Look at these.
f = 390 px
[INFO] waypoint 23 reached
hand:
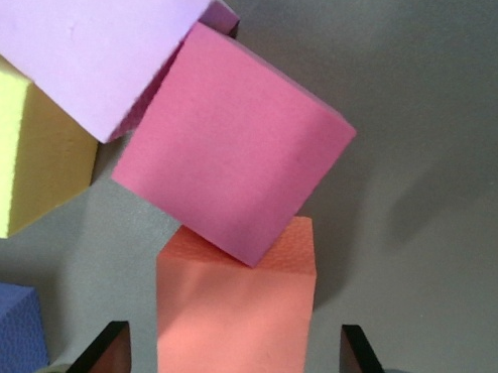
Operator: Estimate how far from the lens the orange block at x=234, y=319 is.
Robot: ~0.147 m
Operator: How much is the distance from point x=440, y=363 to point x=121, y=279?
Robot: ~0.185 m
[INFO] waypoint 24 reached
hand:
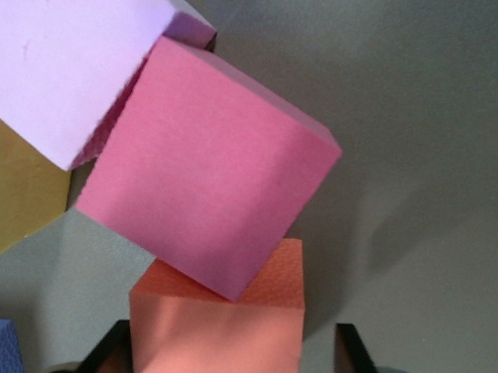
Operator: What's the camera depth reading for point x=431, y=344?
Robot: ~0.189 m
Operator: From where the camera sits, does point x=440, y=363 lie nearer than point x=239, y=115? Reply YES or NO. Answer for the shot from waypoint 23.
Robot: NO
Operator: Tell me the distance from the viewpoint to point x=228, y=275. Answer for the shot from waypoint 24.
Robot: ~0.124 m
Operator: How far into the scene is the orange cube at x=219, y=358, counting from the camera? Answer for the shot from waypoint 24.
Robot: ~0.133 m
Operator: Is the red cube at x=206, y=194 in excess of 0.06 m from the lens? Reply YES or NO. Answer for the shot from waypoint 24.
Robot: YES
